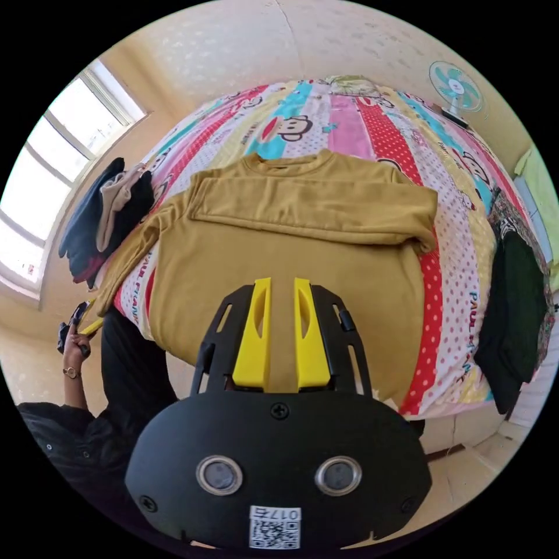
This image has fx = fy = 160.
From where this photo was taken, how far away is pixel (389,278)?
around 0.208 m
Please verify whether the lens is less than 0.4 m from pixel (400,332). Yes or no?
yes
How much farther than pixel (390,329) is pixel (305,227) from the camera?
around 0.070 m
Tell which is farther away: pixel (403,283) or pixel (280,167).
pixel (280,167)
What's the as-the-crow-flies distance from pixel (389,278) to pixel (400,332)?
around 0.078 m
